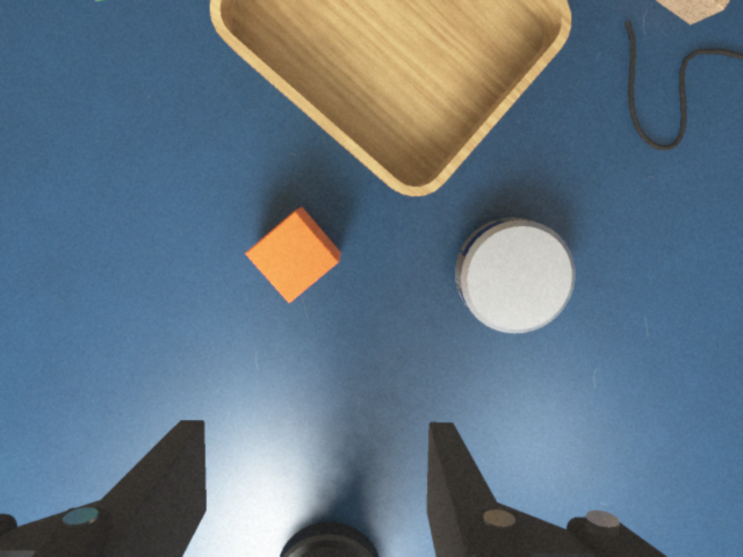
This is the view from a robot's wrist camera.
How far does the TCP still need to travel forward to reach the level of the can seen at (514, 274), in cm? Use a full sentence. Projected onto the approach axis, the distance from the fingertips to the can seen at (514, 274) comes to 28.9 cm.
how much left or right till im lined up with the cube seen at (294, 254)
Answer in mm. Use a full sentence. The lateral shift required before the jaws line up with the cube seen at (294, 254) is 38 mm to the left.
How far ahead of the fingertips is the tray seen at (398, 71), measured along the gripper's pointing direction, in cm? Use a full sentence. The along-axis distance from the fingertips to the tray seen at (398, 71) works out to 31.2 cm.
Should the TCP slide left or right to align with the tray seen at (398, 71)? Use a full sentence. Relative to the end effector, the tray seen at (398, 71) falls on the right.
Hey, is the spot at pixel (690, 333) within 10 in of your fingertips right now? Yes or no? No
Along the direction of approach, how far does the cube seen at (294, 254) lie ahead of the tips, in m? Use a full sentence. In the pointing direction, the distance still to close between the jaws and the cube seen at (294, 254) is 0.275 m.
